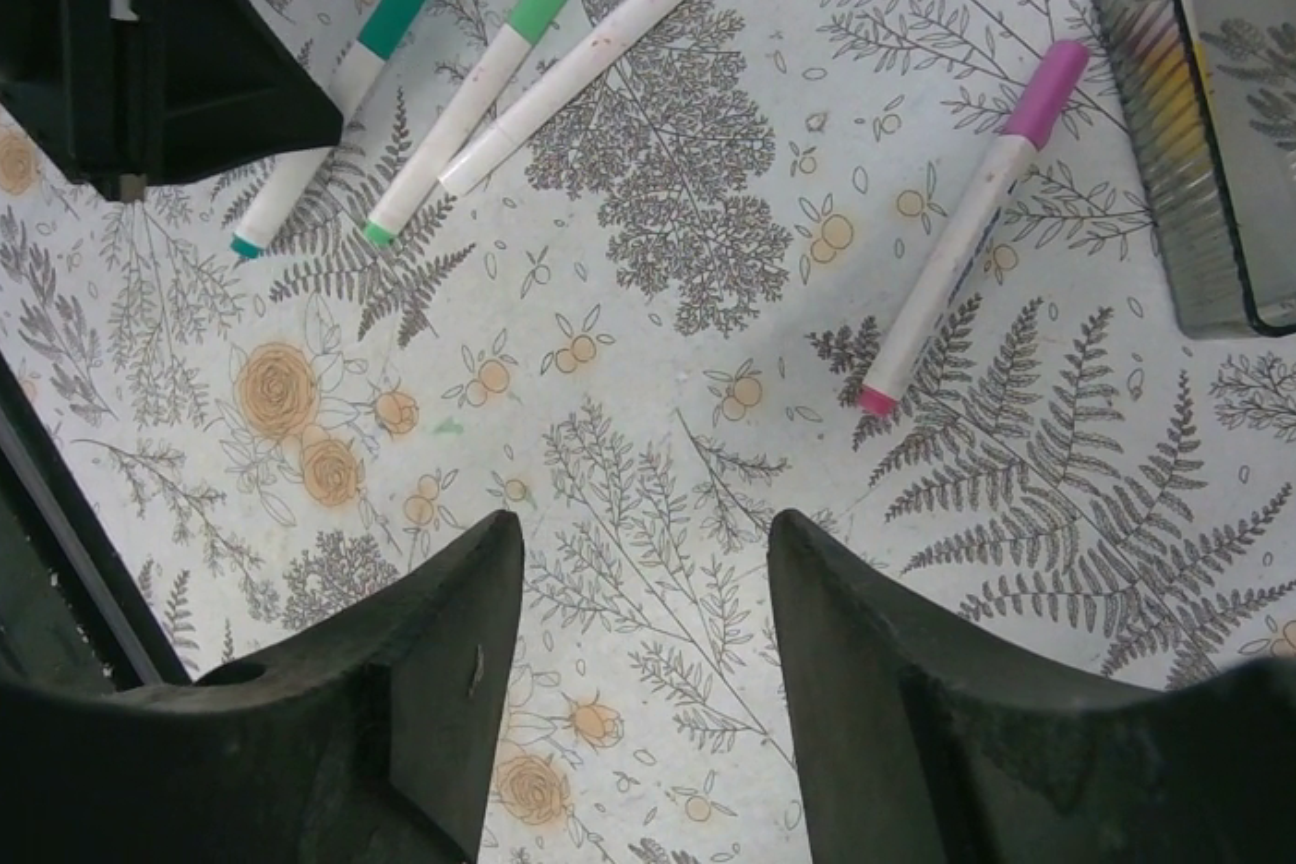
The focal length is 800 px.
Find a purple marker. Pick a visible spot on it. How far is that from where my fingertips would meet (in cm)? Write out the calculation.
Where the fingertips would meet: pixel (643, 528), depth: about 14.9 cm
Purple marker: pixel (1029, 126), depth: about 23.6 cm
Forward = object depth - fingertip depth = 23.6 - 14.9 = 8.7 cm
Right of the fingertips: about 11.4 cm
Down from the fingertips: about -10.9 cm
Total distance = sqrt(forward^2 + right^2 + down^2) = sqrt(8.7^2 + 11.4^2 + (-10.9)^2) = 18.0 cm
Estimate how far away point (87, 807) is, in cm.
4.1
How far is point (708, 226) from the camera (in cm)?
27.4
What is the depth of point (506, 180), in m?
0.293
